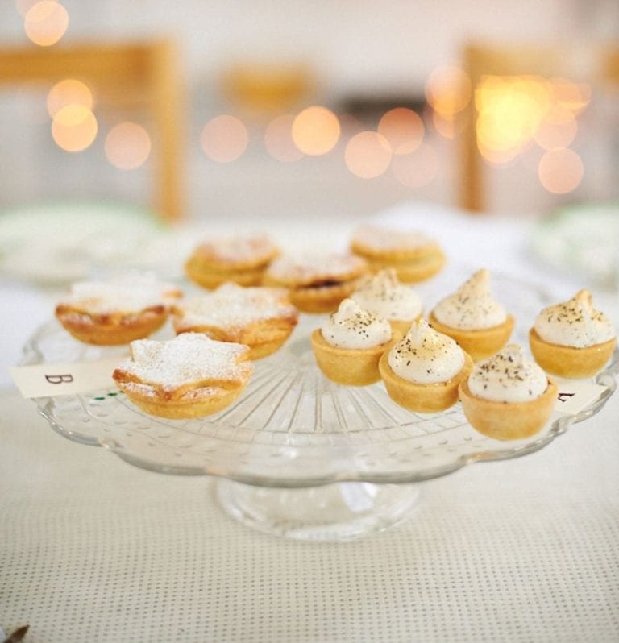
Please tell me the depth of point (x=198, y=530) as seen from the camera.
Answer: 23.8 in.
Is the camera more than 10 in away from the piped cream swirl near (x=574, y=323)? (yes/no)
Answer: Yes.
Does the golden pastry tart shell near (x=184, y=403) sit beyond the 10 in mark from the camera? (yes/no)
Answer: Yes.
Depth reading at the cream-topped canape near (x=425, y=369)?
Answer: 23.3 in.
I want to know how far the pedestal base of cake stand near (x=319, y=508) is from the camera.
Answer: 24.5 in.
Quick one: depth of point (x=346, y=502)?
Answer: 24.7 in.
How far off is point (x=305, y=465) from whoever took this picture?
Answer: 21.0 in.
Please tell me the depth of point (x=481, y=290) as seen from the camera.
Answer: 26.0 in.
